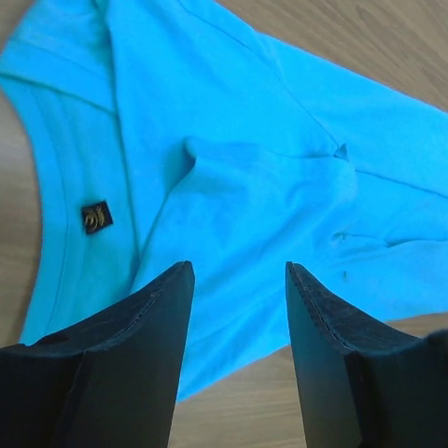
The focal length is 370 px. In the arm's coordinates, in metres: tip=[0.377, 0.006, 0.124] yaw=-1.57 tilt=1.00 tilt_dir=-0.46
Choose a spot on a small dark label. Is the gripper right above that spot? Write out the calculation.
Small dark label: at (97, 218)
Where the gripper would land: (155, 250)
Error right in the image ≈ -0.035 m
Error up in the image ≈ 0.020 m
Image right, in the arm's axes = (cos(yaw), sin(yaw)) = (cos(-1.57), sin(-1.57)) = (0.001, -1.000)
Image up, in the arm's axes = (-sin(yaw), cos(yaw)) = (1.000, 0.001)
Move = error right * image right + error up * image up = -0.035 * (0.001, -1.000) + 0.020 * (1.000, 0.001) = (0.020, 0.035) m
Target = tip + move = (0.377, 0.006) + (0.020, 0.035) = (0.397, 0.041) m
Distance to move = sqrt(0.020^2 + 0.035^2) = 0.040 m
Lined up (within 0.02 m)? 0.040 >= 0.02, so no
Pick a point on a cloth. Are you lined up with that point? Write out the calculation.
Cloth: at (238, 154)
Where the gripper would land: (155, 250)
Error right in the image ≈ 0.060 m
Error up in the image ≈ 0.066 m
Image right, in the arm's axes = (cos(yaw), sin(yaw)) = (cos(-1.57), sin(-1.57)) = (0.001, -1.000)
Image up, in the arm's axes = (-sin(yaw), cos(yaw)) = (1.000, 0.001)
Move = error right * image right + error up * image up = 0.060 * (0.001, -1.000) + 0.066 * (1.000, 0.001) = (0.066, -0.060) m
Target = tip + move = (0.377, 0.006) + (0.066, -0.060) = (0.443, -0.054) m
Distance to move = sqrt(0.066^2 + (-0.060)^2) = 0.089 m
Lined up (within 0.02 m)? 0.089 >= 0.02, so no
